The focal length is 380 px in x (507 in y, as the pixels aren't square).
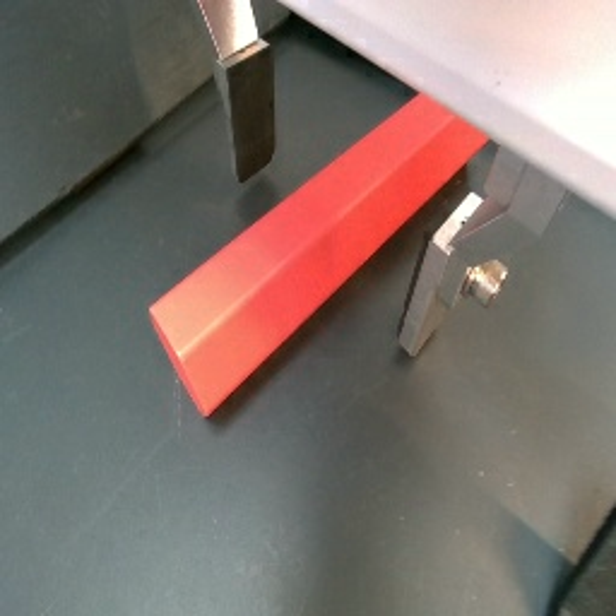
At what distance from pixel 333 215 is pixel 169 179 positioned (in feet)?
0.31

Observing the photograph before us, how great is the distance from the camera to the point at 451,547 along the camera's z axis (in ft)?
0.34

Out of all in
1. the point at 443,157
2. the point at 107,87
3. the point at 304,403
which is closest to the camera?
the point at 304,403

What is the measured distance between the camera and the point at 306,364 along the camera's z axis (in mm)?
132

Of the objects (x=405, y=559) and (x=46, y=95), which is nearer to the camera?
(x=405, y=559)

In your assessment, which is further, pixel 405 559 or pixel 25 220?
pixel 25 220

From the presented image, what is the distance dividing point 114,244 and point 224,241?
47 mm

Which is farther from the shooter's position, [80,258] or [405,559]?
[80,258]

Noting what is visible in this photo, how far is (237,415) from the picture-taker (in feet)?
0.41

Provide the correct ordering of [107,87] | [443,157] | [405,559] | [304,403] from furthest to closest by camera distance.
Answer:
1. [107,87]
2. [443,157]
3. [304,403]
4. [405,559]

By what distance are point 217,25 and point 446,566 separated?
0.514 feet

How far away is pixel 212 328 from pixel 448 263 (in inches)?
2.67

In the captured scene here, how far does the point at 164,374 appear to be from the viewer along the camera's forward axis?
0.431 feet

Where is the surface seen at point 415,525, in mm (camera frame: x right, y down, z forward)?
(33, 47, 108)

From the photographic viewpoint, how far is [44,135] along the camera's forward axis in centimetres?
15.9

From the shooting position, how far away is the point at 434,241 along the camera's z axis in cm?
10.7

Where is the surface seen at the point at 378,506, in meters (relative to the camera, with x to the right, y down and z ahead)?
(0.023, 0.043, 0.111)

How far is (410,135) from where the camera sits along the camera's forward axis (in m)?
0.14

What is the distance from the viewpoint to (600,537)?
0.09m

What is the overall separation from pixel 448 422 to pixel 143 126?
0.17 m

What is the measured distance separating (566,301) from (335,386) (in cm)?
9.4

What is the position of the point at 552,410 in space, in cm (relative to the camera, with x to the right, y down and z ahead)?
(8.3, 2.5, 12.3)

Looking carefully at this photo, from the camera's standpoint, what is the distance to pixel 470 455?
0.384 ft
